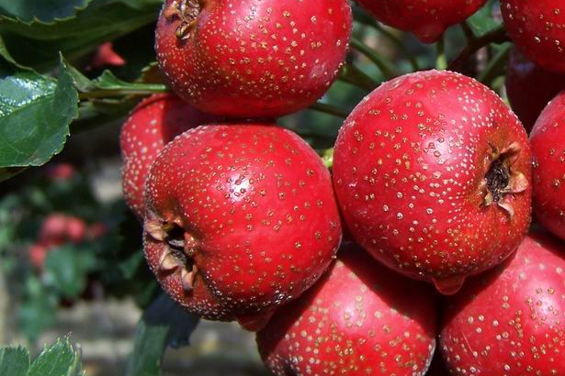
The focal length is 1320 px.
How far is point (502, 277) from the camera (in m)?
0.164
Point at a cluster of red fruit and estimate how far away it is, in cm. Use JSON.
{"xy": [427, 149], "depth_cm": 15.3}
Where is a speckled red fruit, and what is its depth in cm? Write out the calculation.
Pixel: (435, 178)
Edges: (399, 78), (468, 275)
Span in pixels = sqrt((468 - 399)^2 + (275 - 78)^2) = 209 px
Actual span: about 2.4 cm
Depth = focal length * actual span / span in pixels = 1320 * 2.4 / 209 = 15.2 cm
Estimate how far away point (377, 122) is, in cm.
15.6
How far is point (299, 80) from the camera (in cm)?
16.1
